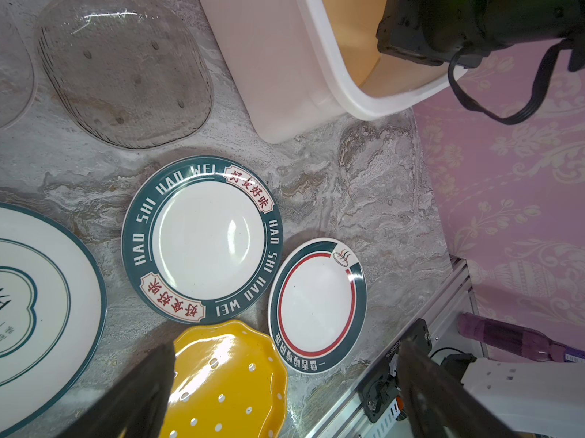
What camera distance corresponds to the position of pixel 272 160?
348 millimetres

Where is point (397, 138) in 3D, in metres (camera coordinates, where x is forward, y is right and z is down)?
(0.498, 0.210, -0.151)

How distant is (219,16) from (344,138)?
242 millimetres

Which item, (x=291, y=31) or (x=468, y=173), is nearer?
(x=291, y=31)

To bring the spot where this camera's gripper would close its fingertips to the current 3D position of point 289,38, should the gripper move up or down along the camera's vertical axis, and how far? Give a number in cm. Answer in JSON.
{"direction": "up", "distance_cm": 18.5}

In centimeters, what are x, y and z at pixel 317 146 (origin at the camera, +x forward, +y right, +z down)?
(39.1, 4.0, -10.8)

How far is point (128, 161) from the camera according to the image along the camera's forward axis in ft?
0.839

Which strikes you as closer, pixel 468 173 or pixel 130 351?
pixel 130 351

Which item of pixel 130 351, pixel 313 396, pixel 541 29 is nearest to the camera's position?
pixel 541 29

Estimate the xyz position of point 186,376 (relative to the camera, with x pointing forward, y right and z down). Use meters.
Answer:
(0.274, -0.119, 0.165)

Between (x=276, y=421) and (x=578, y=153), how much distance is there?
61.2cm

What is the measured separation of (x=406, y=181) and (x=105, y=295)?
515mm

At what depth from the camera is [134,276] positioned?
24.2 centimetres

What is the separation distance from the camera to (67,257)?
0.715ft

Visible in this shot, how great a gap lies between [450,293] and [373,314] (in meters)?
0.262

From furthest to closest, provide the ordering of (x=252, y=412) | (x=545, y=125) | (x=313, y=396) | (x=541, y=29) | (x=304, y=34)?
(x=545, y=125) → (x=313, y=396) → (x=252, y=412) → (x=304, y=34) → (x=541, y=29)

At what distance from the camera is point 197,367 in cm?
28.0

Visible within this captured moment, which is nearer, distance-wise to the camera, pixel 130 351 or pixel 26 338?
pixel 26 338

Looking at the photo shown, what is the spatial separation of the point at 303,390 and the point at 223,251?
234 mm

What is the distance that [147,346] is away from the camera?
0.861 feet

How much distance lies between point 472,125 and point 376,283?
367 mm

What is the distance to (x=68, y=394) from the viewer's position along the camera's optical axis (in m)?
0.226

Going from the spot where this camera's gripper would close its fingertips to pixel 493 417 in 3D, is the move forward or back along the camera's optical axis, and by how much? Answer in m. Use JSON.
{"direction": "back", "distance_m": 0.033}

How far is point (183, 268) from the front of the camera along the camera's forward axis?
10.92 inches

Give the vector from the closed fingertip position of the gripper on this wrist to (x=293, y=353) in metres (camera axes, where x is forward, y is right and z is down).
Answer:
(0.251, 0.004, 0.127)

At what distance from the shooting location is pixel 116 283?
0.815 feet

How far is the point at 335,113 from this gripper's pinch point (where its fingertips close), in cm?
17.1
